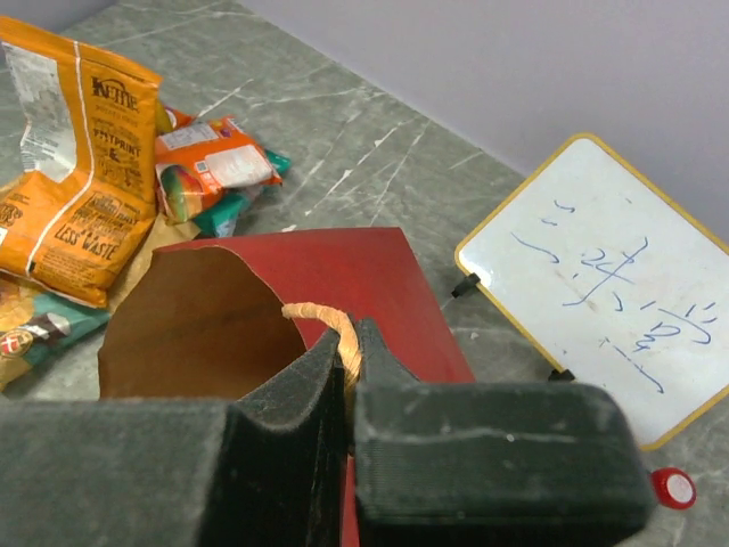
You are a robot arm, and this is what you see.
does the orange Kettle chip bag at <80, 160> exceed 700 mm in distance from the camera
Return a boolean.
False

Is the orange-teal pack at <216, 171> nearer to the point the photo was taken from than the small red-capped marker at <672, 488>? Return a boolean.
False

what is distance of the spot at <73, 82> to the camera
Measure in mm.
About 444 mm.

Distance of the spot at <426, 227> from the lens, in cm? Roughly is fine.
About 59 cm.

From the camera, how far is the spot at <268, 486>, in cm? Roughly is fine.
About 5 cm.

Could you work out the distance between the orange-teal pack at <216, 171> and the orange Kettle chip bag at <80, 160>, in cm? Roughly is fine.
About 16 cm.

